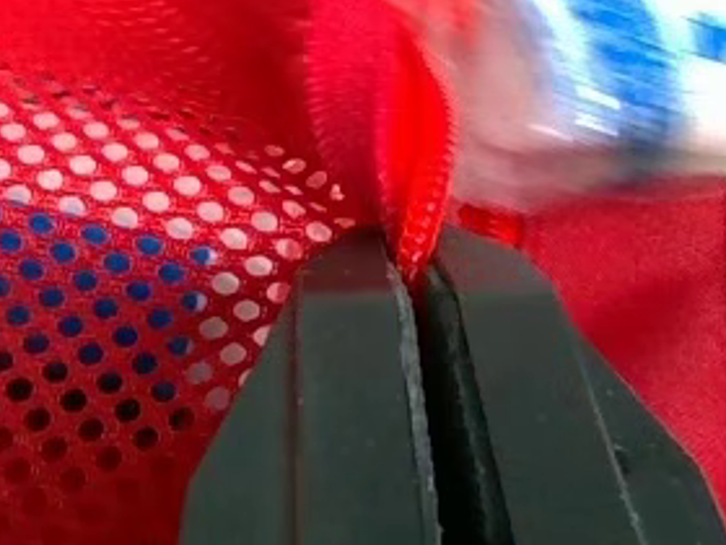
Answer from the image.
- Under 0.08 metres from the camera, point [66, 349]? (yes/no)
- no
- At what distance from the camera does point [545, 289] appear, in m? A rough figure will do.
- It's 0.08 metres away.
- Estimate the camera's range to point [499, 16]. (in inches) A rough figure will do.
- 5 inches, roughly.
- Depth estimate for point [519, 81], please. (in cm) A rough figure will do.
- Point [519, 81] sits about 12 centimetres away.
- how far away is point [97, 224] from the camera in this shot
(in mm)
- It's about 111 millimetres away.
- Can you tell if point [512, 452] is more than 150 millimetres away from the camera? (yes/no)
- no
